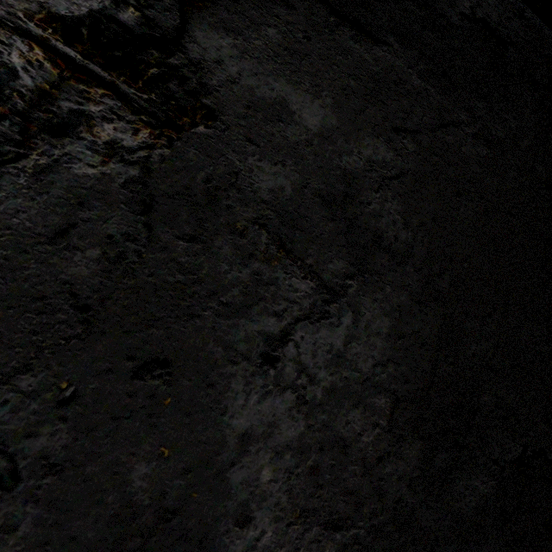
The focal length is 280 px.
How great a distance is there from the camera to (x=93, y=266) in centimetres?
98

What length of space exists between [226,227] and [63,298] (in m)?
0.63

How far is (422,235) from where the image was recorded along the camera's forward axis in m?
1.52

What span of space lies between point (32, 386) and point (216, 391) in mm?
573

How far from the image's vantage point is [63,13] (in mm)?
1123

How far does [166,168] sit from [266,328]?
78 centimetres

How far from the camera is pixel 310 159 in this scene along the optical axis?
1.38 meters

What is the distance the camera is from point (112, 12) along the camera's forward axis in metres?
1.19

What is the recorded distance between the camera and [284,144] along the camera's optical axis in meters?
1.35

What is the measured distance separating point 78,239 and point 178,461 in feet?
2.80

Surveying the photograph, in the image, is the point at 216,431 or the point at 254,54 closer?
the point at 216,431

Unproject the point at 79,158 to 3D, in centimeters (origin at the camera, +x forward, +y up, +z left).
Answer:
(104, 44, 74)

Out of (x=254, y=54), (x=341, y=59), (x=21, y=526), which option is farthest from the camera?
(x=341, y=59)

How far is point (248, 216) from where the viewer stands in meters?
1.21

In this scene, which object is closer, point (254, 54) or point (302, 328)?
point (302, 328)

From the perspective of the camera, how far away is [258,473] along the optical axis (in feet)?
3.36

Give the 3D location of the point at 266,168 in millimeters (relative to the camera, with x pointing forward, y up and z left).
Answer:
(1287, 501, 46)

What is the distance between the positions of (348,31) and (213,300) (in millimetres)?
1792

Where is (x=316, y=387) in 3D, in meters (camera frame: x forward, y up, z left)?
(1.16, -0.47, -0.17)

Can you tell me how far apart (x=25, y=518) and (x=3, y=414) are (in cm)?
30

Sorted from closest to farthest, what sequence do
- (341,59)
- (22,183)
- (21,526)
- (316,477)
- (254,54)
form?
1. (21,526)
2. (22,183)
3. (316,477)
4. (254,54)
5. (341,59)

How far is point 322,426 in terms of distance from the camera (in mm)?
1135

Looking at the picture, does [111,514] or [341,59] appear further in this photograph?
[341,59]
